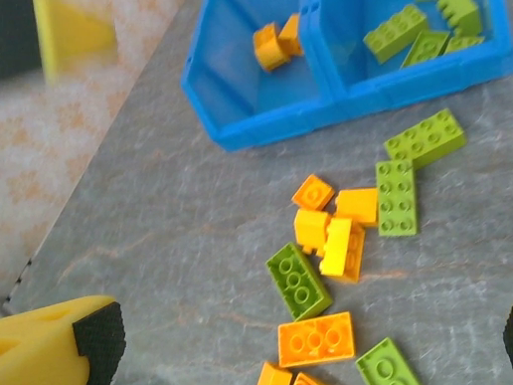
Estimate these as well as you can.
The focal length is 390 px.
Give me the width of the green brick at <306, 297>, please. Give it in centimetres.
Roughly 3.6 cm
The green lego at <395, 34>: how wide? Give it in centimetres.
Roughly 3.6 cm
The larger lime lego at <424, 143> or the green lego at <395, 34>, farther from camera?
The green lego
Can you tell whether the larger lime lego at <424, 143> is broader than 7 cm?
Nope
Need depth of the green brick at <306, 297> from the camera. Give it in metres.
Roughly 0.322 m
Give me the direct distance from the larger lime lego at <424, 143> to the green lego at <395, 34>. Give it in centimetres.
Roughly 14.1 cm
